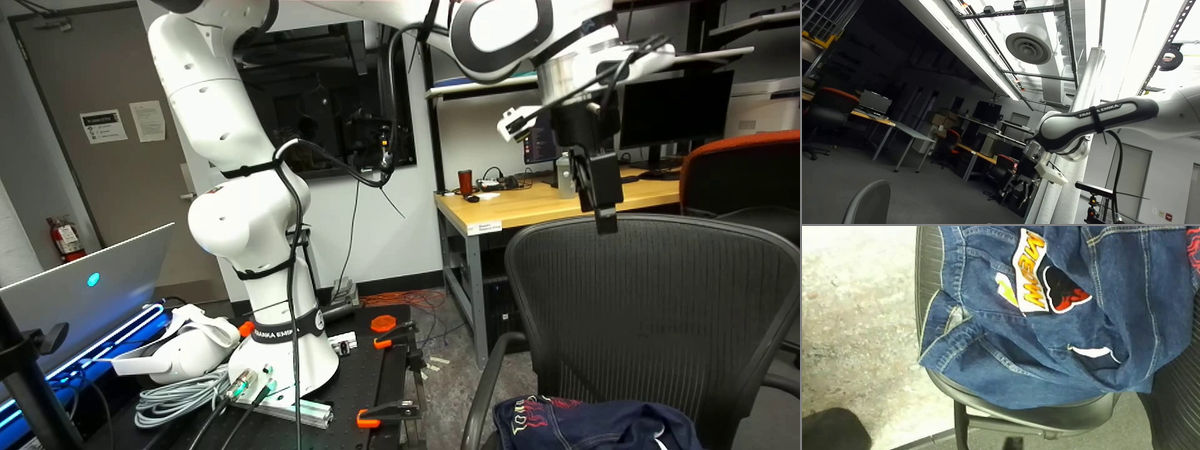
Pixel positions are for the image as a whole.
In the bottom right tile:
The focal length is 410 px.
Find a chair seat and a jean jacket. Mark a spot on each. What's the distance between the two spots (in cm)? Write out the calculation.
Chair seat: pixel (1059, 418), depth ~ 82.0 cm
Jean jacket: pixel (1057, 327), depth ~ 60.9 cm
Gap across the image ~ 14.6 cm
Depth gap = 82.0 - 60.9 = 21.1 cm
Straight-line distance = sqrt(gap across the image**2 + depth gap**2) = sqrt(14.6**2 + 21.1**2) = 25.7 cm
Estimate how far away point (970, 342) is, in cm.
71.7
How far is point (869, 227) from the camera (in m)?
1.102
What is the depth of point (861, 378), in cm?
130.7
